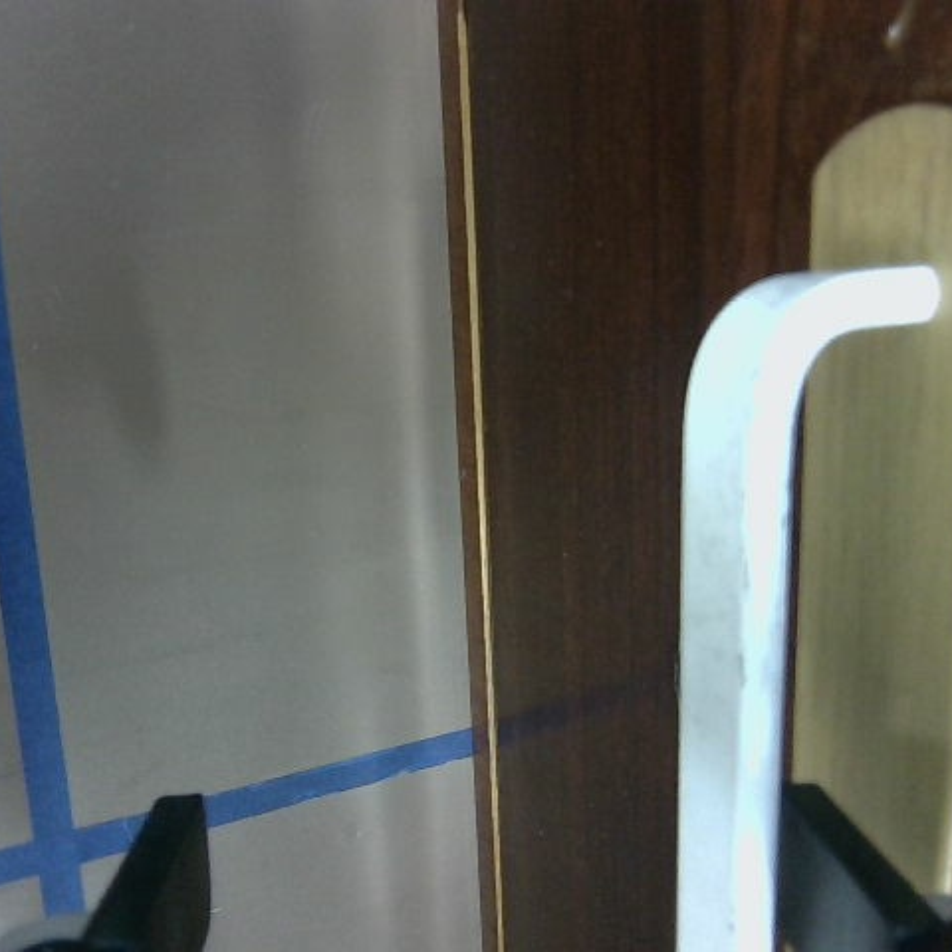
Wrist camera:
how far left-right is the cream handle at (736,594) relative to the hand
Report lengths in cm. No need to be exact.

Right: 3 cm

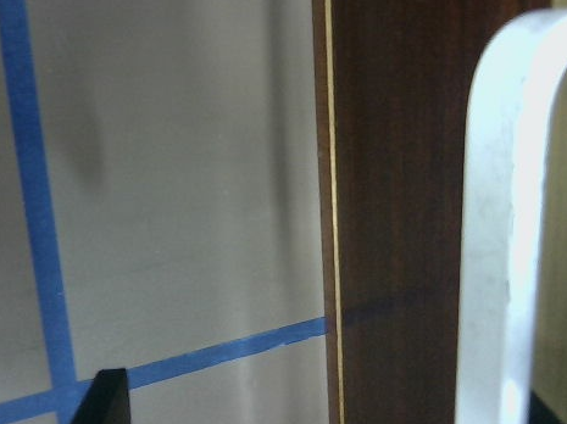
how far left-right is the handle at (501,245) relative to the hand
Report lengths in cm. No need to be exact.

Right: 5 cm

